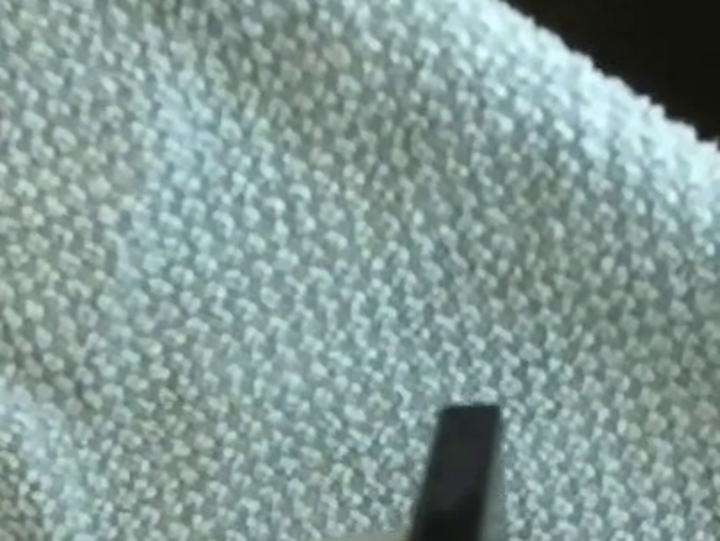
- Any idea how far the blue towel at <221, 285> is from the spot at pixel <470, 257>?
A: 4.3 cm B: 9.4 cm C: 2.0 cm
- A
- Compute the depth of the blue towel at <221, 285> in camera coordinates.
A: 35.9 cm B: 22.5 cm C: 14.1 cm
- B
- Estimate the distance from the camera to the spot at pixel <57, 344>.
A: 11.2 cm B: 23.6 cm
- B
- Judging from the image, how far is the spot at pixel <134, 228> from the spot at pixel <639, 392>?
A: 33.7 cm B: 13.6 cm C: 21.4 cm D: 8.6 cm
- D
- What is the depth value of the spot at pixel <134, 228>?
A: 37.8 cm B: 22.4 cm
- B
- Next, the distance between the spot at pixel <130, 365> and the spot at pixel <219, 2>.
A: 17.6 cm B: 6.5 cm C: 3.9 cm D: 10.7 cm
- B
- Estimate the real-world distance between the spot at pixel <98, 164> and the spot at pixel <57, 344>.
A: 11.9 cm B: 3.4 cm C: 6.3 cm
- B
